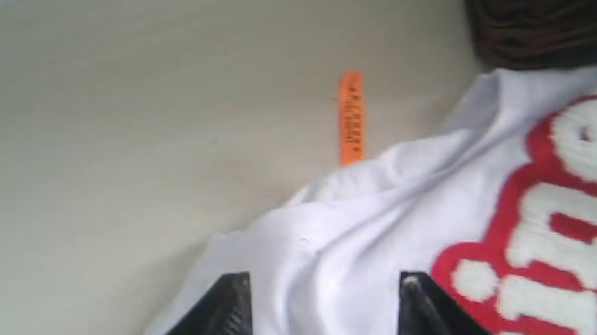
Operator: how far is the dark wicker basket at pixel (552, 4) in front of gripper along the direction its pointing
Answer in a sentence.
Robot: I'd say 17.3 cm.
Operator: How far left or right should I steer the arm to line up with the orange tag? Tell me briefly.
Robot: 2.0 cm to the right or so.
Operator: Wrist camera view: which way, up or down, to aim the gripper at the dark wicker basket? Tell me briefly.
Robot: Should be up.
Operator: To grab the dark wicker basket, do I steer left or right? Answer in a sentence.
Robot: It's right for the dark wicker basket.
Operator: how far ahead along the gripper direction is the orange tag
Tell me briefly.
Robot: Looks like 23.1 cm.
